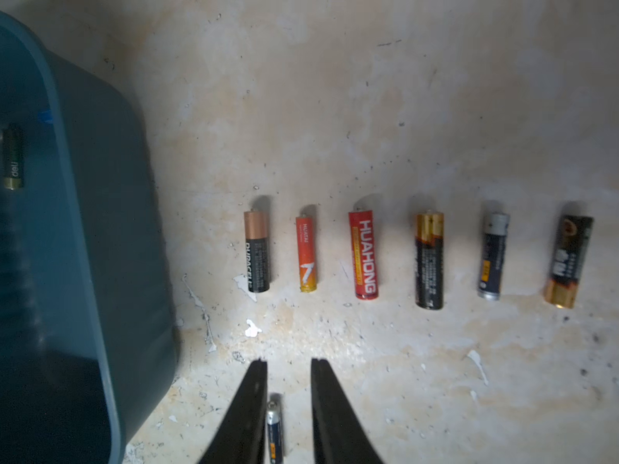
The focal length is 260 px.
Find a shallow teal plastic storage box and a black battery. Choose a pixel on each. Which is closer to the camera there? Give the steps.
Shallow teal plastic storage box: pixel (36, 318), depth ≈ 22.5 cm
Black battery: pixel (495, 221), depth ≈ 13.3 cm
Comparison: 13.3 < 22.5
Closer to the camera: black battery
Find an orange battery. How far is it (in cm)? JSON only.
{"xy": [304, 223], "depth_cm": 15.4}
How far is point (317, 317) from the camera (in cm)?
16.8
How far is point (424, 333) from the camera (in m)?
0.154
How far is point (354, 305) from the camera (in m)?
0.162
